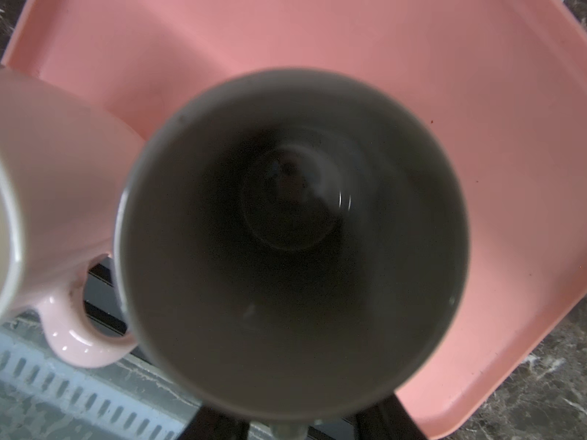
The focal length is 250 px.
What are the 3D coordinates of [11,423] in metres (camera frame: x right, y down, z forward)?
(-0.216, 0.146, 0.198)

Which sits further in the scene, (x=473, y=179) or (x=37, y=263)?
(x=473, y=179)

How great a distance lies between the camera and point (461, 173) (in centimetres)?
16.4

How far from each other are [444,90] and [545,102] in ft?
0.228

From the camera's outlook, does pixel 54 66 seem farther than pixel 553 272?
No

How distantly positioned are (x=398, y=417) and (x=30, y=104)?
0.131m

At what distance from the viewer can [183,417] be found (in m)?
0.202

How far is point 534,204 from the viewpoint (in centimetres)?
17.0

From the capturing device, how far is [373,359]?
2.38 inches

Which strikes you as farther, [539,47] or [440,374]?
[440,374]

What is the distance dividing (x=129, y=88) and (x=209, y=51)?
0.052 m

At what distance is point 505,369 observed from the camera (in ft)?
0.624

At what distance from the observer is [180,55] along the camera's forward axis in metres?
0.146

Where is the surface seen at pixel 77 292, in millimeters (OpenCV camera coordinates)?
(-76, 24, 90)

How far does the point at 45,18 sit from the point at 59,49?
0.013 m

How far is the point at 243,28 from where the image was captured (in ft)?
0.471

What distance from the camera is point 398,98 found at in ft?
0.503
